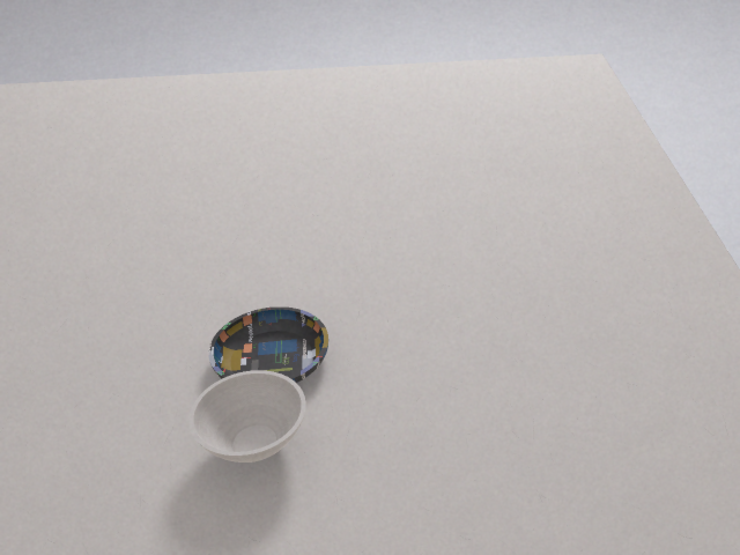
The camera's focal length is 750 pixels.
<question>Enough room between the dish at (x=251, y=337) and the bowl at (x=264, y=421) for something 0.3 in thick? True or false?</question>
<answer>True</answer>
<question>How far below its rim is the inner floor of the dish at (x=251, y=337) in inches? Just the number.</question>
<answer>0.7</answer>
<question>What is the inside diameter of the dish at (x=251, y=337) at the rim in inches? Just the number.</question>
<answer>4.0</answer>
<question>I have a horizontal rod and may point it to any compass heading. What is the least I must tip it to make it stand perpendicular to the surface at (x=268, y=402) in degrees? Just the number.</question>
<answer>39</answer>
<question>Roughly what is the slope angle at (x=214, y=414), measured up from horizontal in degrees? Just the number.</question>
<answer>55</answer>
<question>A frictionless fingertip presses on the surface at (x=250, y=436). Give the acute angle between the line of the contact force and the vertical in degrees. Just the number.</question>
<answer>0</answer>
